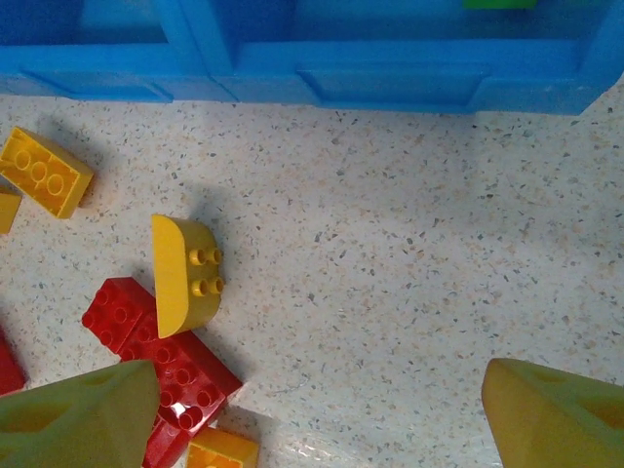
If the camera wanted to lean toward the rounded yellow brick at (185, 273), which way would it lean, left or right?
left

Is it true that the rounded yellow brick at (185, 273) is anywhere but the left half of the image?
no

